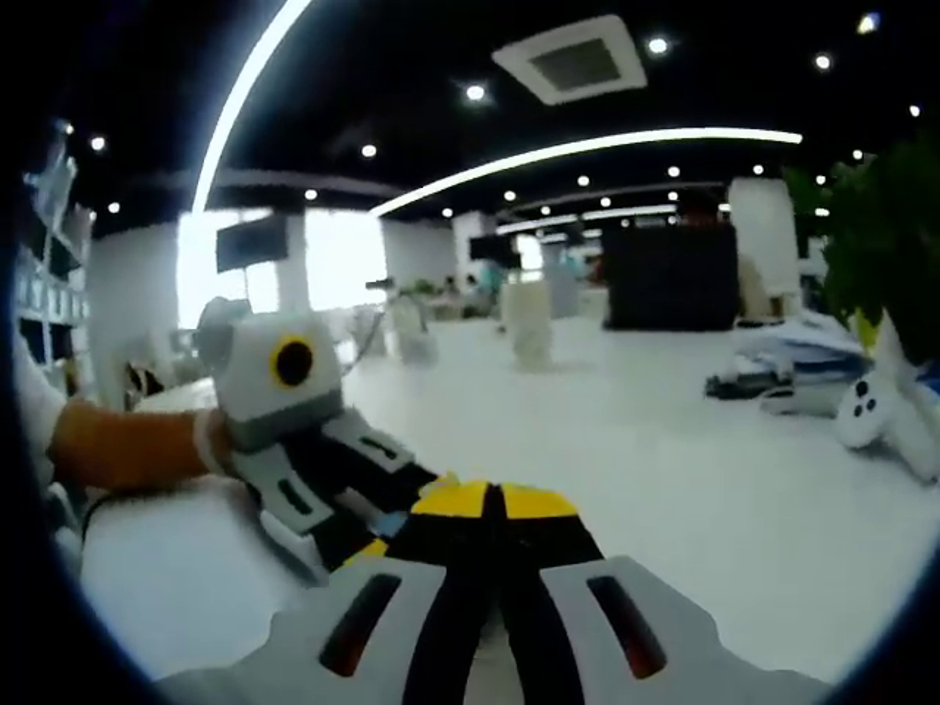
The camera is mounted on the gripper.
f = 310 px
Would you mind estimating how wide the white cylinder located at (526, 301) is? Answer: 6.7 centimeters.
longest dimension the white cylinder located at (526, 301) Answer: 12.4 centimeters.
nearer the camera? the white cylinder located at (526, 301) or the dark monitor located at (259, 241) Answer: The white cylinder.
